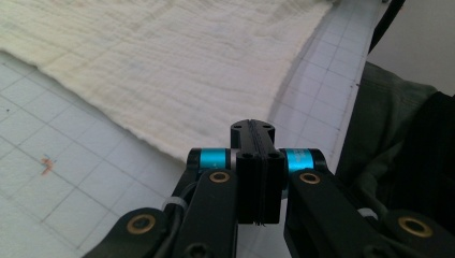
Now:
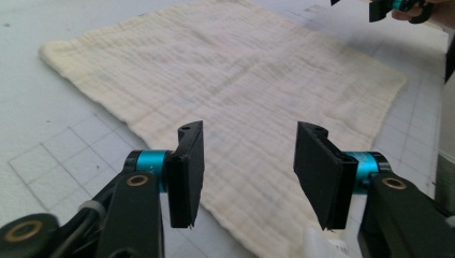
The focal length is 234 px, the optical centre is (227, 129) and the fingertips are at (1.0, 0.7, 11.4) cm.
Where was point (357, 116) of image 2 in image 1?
[287, 30]
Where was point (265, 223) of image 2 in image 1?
[185, 125]
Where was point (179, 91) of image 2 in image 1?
[97, 32]
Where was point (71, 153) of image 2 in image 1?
out of view
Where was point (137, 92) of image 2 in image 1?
[49, 37]
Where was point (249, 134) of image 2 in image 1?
[171, 60]
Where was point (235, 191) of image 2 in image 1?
[155, 108]
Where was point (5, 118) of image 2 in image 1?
out of view
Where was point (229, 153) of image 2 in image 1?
[149, 78]
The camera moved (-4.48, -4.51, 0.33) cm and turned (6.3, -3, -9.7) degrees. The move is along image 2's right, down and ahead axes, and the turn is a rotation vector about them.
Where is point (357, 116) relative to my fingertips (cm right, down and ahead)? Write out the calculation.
Same point in image 1: (287, 30)
Lens distortion: small
With the camera's turn undone = (287, 30) rotated by (-6.3, 3, 9.7) degrees = (311, 70)
Shift in x = 311 - 357 = -46 px
Pixels from centre = 311 - 227 = 84 px
Depth = (focal length × move right - pixels from centre × move ahead) / shift = (234 × (-4.48) - 84 × 0.33) / (-46) = (-1048.32 - 27.72) / (-46) = -1076.04 / (-46) = 23.4 cm
Right of the camera = (x - centre x) × depth / focal length = (357 - 227) × 23.4 / 234 = 13.0 cm
Down from the camera = (y - centre y) × depth / focal length = (116 - 129) × 23.4 / 234 = -1.3 cm
From the fingertips = (right, down, depth) - fingertips = (13.0, -1.3, 23.4) - (1.0, 0.7, 11.4) = (12.0, -2.0, 12.0) cm
If I closed now, would that point be between the fingertips? no
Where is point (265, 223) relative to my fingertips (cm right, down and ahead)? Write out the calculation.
Same point in image 1: (185, 125)
Lens distortion: small
With the camera's turn undone = (185, 125) rotated by (-6.3, 3, 9.7) degrees = (196, 145)
Shift in y = 145 - 223 = -78 px
Pixels from centre = 145 - 129 = 16 px
Depth = (focal length × move down - pixels from centre × move ahead) / shift = (234 × (-4.51) - 16 × 0.33) / (-78) = (-1055.34 - 5.28) / (-78) = -1060.62 / (-78) = 13.6 cm
Right of the camera = (x - centre x) × depth / focal length = (265 - 227) × 13.6 / 234 = 2.2 cm
Down from the camera = (y - centre y) × depth / focal length = (223 - 129) × 13.6 / 234 = 5.5 cm
From the fingertips = (right, down, depth) - fingertips = (2.2, 5.5, 13.6) - (1.0, 0.7, 11.4) = (1.2, 4.8, 2.2) cm
If I closed now, would that point be between the fingertips? no
